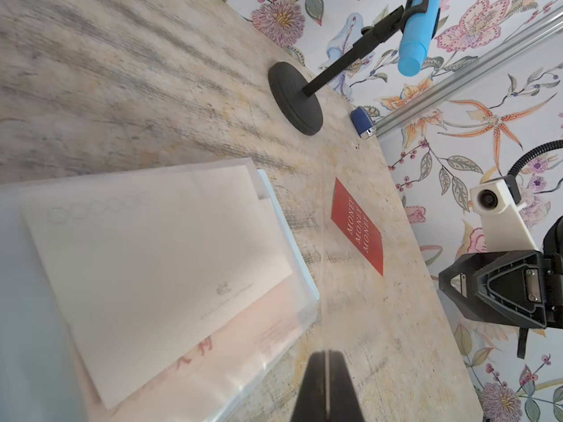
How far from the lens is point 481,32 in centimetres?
58.1

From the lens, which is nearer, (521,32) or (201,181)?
(201,181)

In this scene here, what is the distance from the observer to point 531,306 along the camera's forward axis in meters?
0.242

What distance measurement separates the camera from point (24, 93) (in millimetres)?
195

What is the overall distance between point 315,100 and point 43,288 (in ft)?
1.381

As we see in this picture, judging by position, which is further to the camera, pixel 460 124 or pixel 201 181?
pixel 460 124

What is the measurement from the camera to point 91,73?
0.757 ft

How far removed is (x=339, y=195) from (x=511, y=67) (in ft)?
1.907

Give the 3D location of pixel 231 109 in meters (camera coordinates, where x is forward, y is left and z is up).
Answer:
(0.337, 0.051, 0.104)

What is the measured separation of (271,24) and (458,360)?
697mm

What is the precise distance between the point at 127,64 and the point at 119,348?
0.667ft

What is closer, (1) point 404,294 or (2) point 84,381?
(2) point 84,381

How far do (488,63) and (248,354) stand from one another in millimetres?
815

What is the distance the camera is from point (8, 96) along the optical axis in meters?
0.188

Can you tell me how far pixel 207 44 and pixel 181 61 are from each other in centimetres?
6.2

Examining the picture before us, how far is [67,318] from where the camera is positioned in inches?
5.64

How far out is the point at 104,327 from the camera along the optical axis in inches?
5.89

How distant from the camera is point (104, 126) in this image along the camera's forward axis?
8.75 inches

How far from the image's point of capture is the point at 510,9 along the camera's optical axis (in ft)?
1.749

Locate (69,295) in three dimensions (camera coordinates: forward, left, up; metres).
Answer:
(0.146, 0.089, -0.034)

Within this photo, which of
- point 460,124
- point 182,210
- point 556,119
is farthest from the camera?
point 460,124

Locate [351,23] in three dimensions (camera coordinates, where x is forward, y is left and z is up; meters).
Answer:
(0.487, -0.120, 0.297)

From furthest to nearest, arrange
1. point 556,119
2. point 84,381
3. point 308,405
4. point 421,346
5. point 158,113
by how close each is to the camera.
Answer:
point 556,119 > point 421,346 > point 158,113 > point 84,381 > point 308,405
